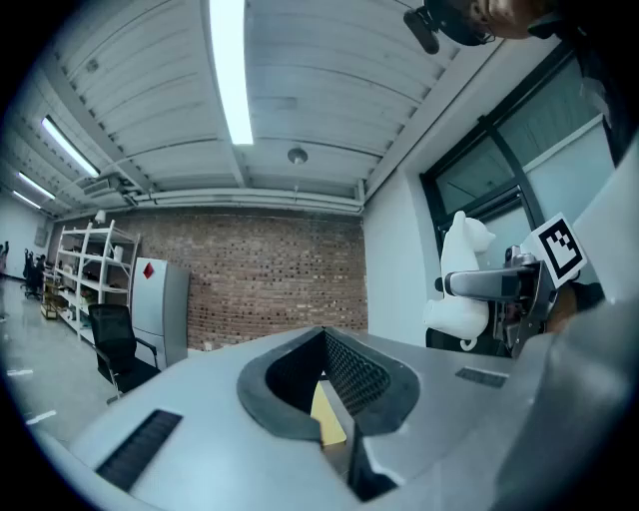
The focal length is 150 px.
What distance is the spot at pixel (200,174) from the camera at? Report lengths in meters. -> 1.691 meters
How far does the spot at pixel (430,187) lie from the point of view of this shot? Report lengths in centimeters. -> 143.3 centimeters
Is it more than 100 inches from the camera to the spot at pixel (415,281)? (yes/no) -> no
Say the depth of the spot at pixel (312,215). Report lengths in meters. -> 2.276 meters
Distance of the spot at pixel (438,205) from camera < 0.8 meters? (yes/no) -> no
